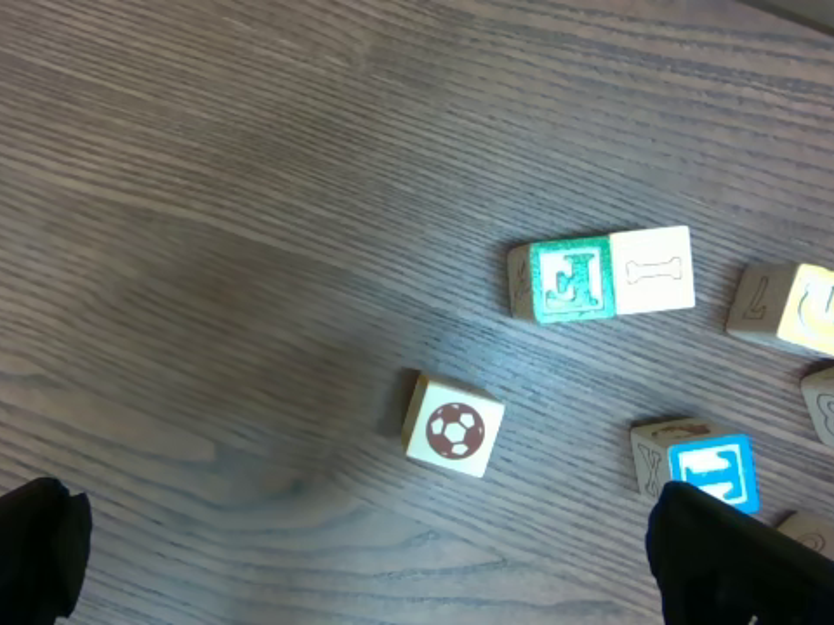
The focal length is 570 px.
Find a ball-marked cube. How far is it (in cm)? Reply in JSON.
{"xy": [452, 424], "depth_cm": 21.0}
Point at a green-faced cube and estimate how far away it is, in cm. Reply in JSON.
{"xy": [560, 269], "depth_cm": 20.8}
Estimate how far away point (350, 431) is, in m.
0.24
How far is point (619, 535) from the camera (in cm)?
24.2
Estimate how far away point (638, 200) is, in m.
0.24
